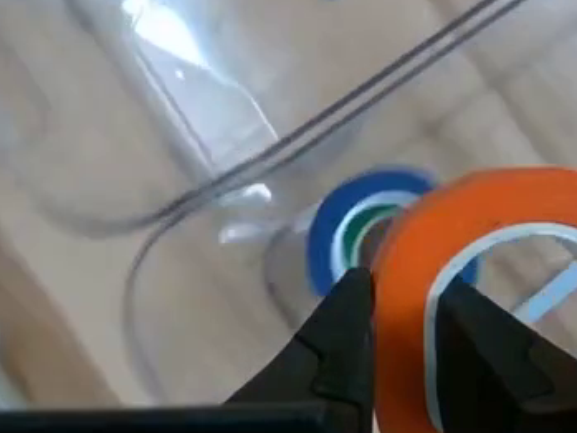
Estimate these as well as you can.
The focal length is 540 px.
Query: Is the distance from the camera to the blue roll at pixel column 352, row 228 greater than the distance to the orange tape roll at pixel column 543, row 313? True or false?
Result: False
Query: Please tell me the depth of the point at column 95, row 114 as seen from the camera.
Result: Approx. 26.4 cm
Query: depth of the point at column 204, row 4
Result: Approx. 25.5 cm
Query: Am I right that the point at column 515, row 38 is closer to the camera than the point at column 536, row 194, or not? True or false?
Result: False
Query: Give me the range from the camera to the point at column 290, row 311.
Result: Approx. 25.0 cm
